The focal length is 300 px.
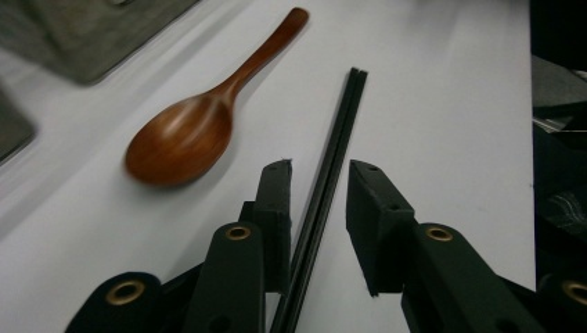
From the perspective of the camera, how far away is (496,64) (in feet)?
0.827

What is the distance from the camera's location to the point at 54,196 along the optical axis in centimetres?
14.3

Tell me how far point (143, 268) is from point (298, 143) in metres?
0.102

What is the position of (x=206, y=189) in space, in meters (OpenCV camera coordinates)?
(-0.045, 0.012, 0.155)

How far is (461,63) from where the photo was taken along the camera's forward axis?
246mm

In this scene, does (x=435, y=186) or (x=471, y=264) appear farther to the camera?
(x=435, y=186)

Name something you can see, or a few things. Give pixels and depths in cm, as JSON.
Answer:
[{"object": "chopsticks", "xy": [332, 147], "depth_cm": 17.9}, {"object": "wooden spoon", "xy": [201, 121], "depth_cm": 15.7}]

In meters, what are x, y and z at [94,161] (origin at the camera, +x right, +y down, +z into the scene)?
(-0.103, -0.003, 0.155)

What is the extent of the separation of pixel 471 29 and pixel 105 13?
0.959 ft

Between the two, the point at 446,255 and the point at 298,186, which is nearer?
the point at 446,255

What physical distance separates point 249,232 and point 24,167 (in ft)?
0.482

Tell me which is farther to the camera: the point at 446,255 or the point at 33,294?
the point at 33,294

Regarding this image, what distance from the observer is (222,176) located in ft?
0.527

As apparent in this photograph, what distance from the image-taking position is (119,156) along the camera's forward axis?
159 millimetres

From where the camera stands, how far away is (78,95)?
0.174 meters

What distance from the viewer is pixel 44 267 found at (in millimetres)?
127

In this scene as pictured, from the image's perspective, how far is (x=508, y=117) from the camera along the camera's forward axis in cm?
21.9
